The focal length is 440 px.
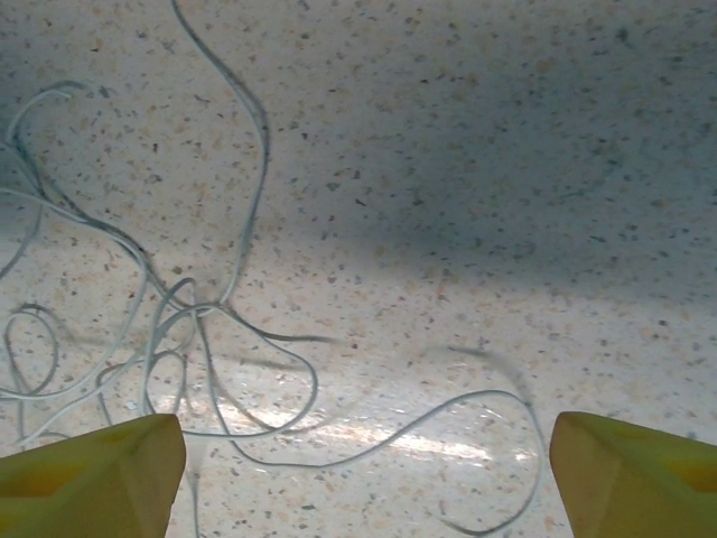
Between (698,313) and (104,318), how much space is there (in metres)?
0.227

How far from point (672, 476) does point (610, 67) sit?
135 mm

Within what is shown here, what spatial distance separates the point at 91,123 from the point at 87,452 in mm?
145

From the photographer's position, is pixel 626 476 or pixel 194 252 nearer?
pixel 626 476

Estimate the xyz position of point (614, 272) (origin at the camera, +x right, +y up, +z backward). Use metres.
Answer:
(0.090, 0.000, -0.155)

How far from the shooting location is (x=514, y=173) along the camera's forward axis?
0.508 feet

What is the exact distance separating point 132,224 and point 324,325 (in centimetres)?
8.7

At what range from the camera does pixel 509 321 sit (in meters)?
0.161

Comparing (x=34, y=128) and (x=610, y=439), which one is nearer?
(x=610, y=439)

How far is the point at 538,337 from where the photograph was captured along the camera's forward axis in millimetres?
161

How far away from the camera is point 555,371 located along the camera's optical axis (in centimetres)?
16.1

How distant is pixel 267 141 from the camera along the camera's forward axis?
0.538 feet

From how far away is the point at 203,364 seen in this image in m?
0.178

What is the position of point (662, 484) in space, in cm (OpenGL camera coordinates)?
(4.3, -3.0, -6.2)

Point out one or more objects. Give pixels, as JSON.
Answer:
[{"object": "white cable", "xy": [440, 408]}]

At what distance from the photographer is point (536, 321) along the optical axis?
160mm

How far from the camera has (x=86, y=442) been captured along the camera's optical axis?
0.254ft
